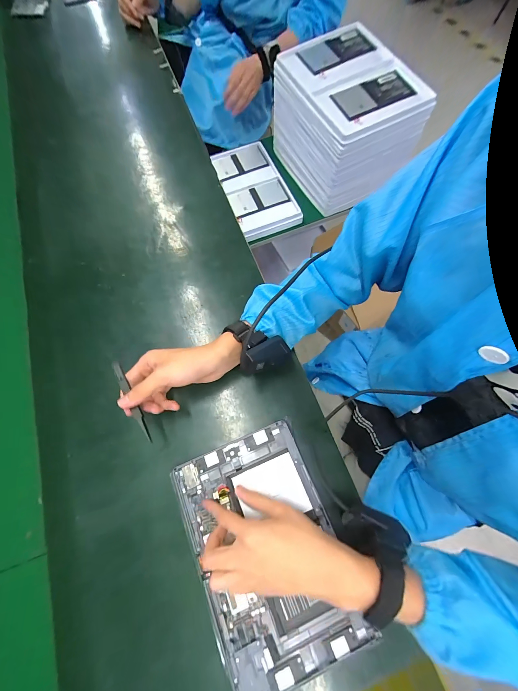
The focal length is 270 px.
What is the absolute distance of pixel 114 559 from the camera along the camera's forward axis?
1.083 feet

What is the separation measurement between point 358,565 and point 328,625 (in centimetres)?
11.3

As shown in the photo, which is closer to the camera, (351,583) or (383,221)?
(351,583)

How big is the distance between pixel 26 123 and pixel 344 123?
662 millimetres

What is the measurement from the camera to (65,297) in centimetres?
46.3

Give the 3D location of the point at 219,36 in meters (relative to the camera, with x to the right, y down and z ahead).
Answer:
(-0.122, -0.961, 0.841)

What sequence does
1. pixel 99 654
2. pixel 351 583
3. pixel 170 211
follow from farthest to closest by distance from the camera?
pixel 170 211
pixel 99 654
pixel 351 583

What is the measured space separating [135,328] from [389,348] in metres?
0.393

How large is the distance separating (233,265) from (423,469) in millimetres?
421

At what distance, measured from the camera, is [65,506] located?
33.9 cm

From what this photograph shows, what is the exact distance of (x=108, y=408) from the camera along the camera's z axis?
1.297 feet

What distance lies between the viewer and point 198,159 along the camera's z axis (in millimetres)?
554

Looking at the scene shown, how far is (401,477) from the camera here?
456mm

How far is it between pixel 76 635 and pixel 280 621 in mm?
225

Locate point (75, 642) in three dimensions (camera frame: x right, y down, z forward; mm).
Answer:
(-200, 323, 294)

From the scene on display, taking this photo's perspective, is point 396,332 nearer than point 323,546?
No

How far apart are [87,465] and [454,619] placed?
16.86 inches

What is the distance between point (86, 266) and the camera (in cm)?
47.9

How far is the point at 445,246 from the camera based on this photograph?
0.250m

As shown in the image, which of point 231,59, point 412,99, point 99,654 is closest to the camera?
point 99,654

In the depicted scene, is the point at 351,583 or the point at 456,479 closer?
the point at 351,583

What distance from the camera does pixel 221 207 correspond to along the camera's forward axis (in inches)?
20.36

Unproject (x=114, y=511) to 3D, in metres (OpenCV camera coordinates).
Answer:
(-0.185, 0.213, 0.347)
